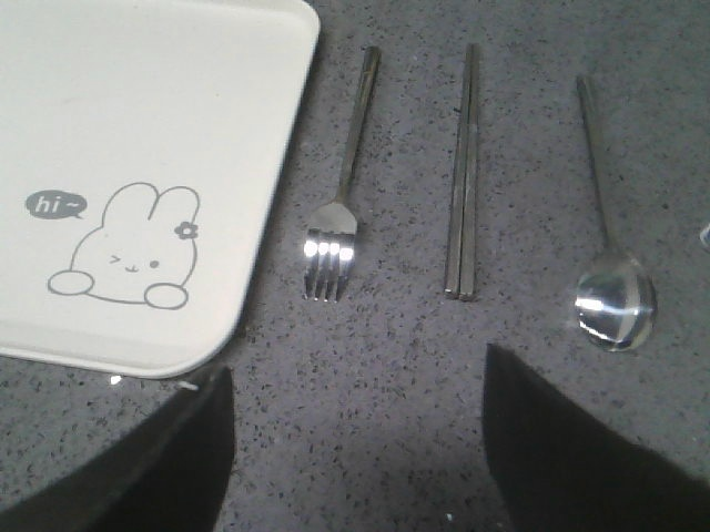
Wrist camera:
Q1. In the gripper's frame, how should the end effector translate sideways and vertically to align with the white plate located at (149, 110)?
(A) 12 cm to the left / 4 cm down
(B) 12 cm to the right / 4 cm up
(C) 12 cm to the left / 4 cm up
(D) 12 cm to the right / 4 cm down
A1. (C) 12 cm to the left / 4 cm up

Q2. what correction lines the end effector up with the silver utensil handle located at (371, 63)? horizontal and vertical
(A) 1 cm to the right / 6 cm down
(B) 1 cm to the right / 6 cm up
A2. (B) 1 cm to the right / 6 cm up

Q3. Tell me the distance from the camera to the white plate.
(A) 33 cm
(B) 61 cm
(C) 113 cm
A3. (A) 33 cm

